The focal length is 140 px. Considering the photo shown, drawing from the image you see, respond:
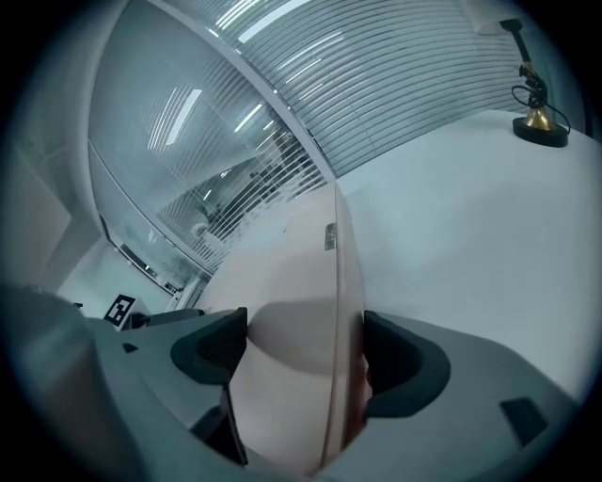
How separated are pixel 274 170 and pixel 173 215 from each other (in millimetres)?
689

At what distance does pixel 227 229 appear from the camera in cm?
67.9

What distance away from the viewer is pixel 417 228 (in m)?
0.15

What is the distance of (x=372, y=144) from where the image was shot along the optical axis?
361mm

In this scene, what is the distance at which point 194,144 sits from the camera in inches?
16.11

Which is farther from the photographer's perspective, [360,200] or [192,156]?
[192,156]

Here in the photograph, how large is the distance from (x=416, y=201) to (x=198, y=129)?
2.251ft

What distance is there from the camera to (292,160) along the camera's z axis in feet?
1.45

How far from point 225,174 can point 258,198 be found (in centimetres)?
16.5

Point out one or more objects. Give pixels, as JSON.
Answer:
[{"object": "table", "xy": [470, 226]}, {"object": "brass stand", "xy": [538, 121]}]

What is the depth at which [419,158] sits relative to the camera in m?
0.23

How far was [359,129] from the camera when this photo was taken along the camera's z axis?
34.1cm

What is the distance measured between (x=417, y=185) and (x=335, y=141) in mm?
298

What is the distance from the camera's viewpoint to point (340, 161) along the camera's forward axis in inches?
16.38

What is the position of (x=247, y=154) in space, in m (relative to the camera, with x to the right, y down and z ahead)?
(-0.194, -0.309, 0.440)

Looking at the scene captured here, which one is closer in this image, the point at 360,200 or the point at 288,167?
the point at 360,200

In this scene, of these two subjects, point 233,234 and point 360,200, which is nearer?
point 360,200

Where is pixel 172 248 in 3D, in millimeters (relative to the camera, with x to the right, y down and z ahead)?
(-960, 48, 832)
